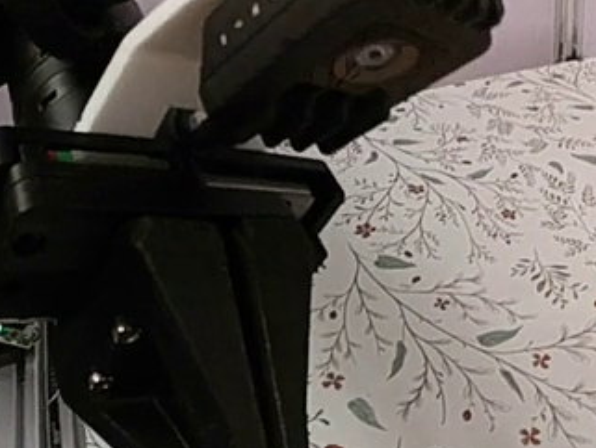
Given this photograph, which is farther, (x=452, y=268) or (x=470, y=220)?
(x=470, y=220)

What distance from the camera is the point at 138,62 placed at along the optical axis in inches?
5.09

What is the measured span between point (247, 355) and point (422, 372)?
29.2 cm

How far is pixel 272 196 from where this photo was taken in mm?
156

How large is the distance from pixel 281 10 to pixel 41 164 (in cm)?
6.0

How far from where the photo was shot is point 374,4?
91 millimetres

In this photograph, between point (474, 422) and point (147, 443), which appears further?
point (474, 422)

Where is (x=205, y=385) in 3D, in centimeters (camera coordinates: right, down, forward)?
(-1.8, 3.2, 12.1)

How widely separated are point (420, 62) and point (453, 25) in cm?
1.2

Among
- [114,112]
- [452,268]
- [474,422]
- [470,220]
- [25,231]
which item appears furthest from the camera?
[470,220]

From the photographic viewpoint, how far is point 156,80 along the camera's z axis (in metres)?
0.136

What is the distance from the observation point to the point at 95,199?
124mm

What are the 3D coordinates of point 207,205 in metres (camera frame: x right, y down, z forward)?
(-0.020, -0.004, 0.140)

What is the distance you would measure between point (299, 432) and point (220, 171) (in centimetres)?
6.6

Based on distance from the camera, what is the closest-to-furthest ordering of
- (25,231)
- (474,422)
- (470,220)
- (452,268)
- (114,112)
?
(25,231) → (114,112) → (474,422) → (452,268) → (470,220)

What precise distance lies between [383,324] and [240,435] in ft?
1.091

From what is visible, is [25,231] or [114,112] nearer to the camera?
[25,231]

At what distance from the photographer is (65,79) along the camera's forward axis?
0.577ft

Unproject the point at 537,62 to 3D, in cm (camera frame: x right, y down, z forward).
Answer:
(34.8, -23.8, 86.1)

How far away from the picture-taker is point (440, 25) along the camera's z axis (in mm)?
97

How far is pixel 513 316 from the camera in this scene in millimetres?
431

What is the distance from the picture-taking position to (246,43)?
0.344 ft

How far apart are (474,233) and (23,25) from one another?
1.372 feet
